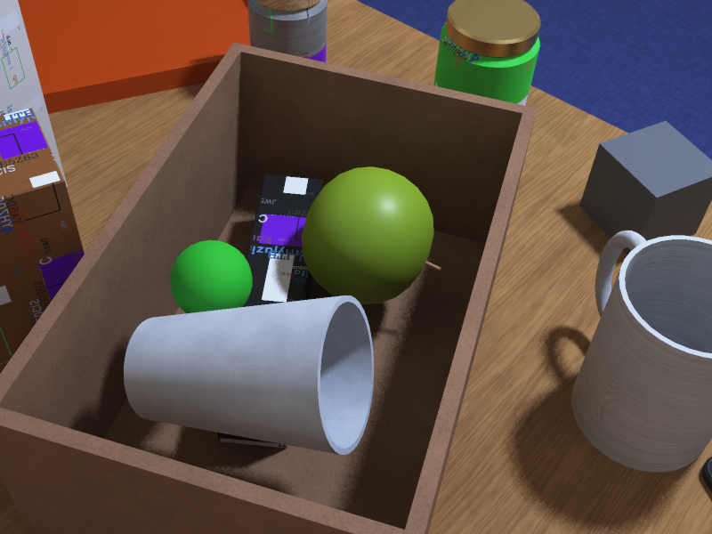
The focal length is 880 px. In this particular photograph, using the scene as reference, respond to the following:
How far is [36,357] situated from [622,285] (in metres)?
0.293

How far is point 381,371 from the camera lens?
1.803 ft

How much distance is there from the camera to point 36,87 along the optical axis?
0.581 m

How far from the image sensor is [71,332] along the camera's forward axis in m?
0.437

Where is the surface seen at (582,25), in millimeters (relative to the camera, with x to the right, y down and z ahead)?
(549, -586, 2146)

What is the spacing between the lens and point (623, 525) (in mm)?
491

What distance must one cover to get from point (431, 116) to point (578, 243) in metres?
0.156

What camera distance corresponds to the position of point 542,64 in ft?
6.656

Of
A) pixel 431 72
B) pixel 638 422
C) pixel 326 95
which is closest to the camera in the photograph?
pixel 638 422

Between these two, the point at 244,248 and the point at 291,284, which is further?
the point at 244,248

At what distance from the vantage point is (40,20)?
788 mm

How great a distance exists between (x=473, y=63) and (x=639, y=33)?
1.656 m

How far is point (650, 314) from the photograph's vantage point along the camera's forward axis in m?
0.535

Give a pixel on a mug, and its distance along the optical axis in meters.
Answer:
(642, 370), 0.459 meters

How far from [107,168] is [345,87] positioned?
0.211 metres

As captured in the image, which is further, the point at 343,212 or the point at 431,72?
the point at 431,72

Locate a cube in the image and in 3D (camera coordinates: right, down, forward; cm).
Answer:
(649, 184), at (19.6, -5.5, 59.1)

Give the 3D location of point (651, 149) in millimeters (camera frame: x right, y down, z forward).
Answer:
(205, -82, 616)

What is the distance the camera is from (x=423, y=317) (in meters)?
0.580
